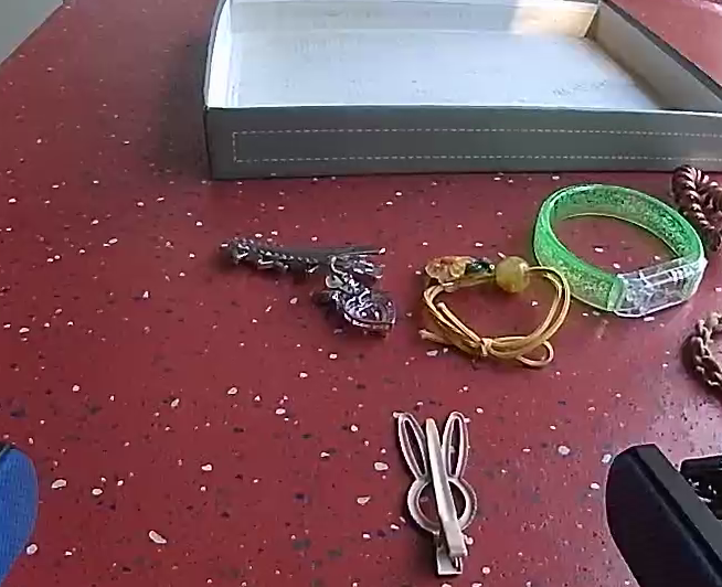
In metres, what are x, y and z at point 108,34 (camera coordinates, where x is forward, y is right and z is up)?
(0.473, -0.193, 0.199)

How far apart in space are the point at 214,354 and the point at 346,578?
0.306ft

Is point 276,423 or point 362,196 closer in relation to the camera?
point 276,423

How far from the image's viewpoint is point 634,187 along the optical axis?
32.7 centimetres

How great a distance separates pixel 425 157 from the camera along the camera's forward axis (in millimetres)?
316

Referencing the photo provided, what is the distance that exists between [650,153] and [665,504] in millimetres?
282

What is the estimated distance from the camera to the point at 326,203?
0.302m

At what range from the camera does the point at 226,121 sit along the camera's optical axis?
0.291 meters

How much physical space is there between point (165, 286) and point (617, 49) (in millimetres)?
389

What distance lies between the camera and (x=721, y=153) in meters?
0.336

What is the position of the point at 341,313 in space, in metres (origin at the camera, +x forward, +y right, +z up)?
(0.242, -0.007, -0.007)

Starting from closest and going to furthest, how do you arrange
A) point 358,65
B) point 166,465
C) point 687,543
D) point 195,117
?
point 687,543 → point 166,465 → point 195,117 → point 358,65

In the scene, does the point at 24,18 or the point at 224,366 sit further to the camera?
the point at 24,18

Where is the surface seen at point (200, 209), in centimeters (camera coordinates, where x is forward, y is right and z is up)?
(29.5, -7.1, 3.7)

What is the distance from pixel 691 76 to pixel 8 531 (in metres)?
0.428

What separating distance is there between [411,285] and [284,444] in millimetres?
88

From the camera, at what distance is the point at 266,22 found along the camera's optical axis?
1.503 ft

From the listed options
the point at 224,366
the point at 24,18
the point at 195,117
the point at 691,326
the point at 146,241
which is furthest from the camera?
the point at 24,18

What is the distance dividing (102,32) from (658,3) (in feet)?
1.745

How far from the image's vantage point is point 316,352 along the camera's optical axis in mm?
233

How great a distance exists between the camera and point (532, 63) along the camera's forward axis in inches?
17.01

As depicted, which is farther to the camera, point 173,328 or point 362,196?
point 362,196

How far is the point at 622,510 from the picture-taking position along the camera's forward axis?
0.342 feet
